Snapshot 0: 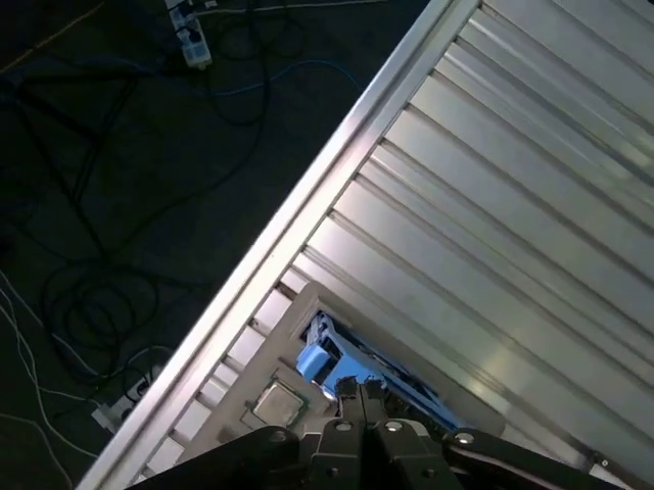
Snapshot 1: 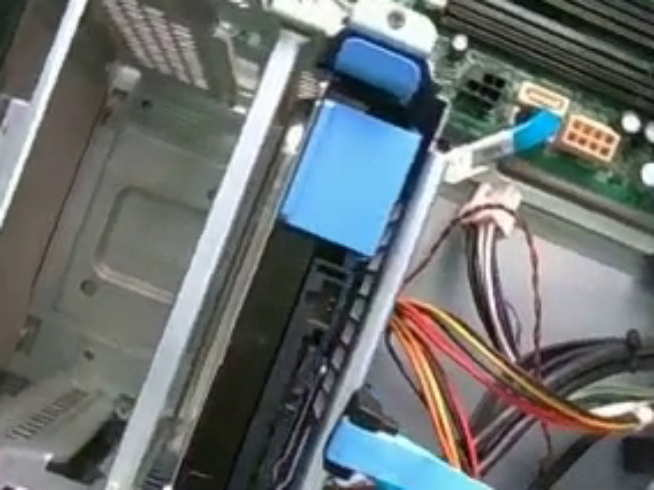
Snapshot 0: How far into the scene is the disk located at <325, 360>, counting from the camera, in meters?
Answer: ~0.193 m
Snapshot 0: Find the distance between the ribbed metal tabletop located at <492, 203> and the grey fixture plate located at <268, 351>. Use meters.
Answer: ~0.237 m
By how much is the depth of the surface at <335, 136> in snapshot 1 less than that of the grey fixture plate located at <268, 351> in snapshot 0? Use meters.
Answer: 0.163 m
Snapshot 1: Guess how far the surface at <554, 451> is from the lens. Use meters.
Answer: ~0.339 m
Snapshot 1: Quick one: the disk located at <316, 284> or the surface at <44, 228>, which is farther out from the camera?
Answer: The surface at <44, 228>
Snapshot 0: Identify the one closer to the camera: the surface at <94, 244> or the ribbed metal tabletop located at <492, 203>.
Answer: The ribbed metal tabletop located at <492, 203>
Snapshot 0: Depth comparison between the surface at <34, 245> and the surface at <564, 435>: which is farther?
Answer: The surface at <34, 245>
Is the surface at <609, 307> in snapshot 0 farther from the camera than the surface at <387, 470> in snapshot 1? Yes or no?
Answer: Yes
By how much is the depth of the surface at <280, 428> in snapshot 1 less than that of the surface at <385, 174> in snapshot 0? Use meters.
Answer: 0.175 m
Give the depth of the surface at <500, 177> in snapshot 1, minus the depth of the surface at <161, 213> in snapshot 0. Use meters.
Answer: -0.804 m
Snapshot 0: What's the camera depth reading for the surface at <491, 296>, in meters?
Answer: ~0.360 m
